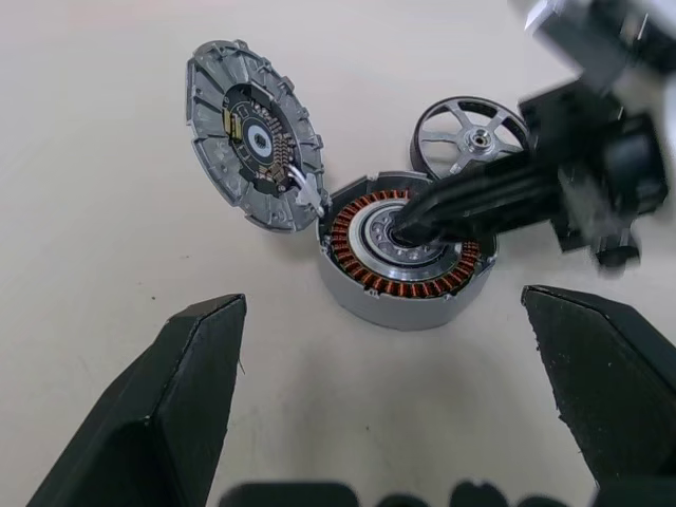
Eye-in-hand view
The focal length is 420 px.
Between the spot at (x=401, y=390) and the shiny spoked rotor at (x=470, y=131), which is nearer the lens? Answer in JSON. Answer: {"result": "spot at (x=401, y=390)"}
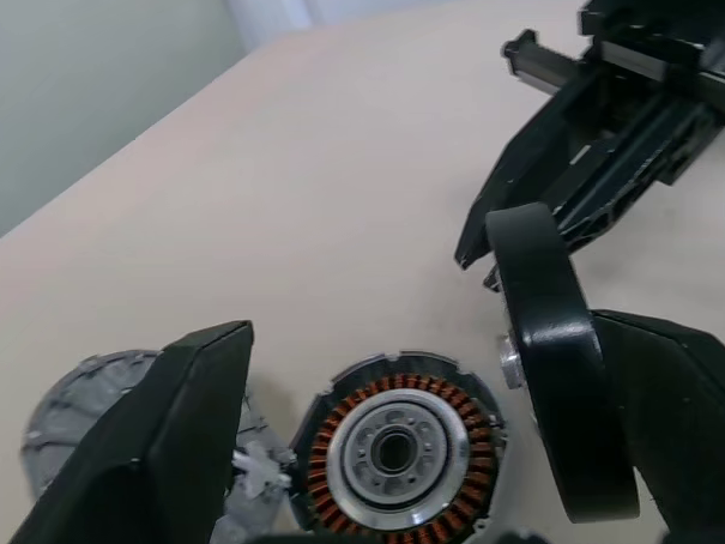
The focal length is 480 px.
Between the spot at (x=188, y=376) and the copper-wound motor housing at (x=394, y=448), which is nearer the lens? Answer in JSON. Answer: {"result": "spot at (x=188, y=376)"}
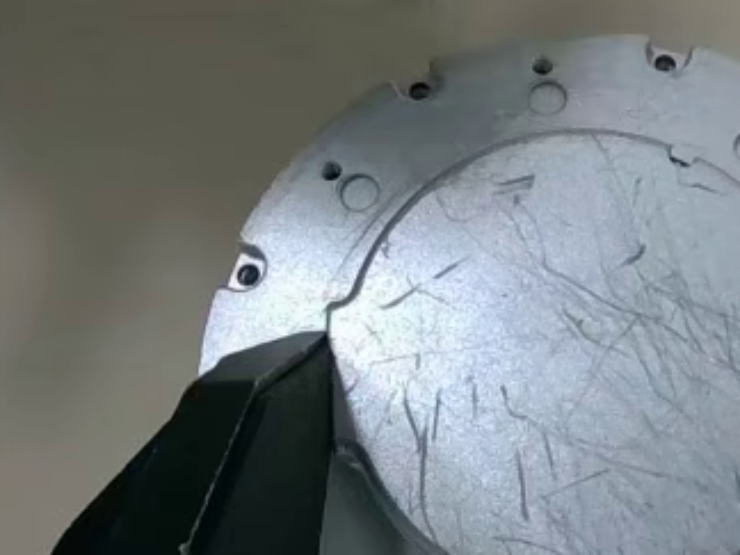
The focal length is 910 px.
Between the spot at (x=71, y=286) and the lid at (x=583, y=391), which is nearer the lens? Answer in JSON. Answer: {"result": "lid at (x=583, y=391)"}
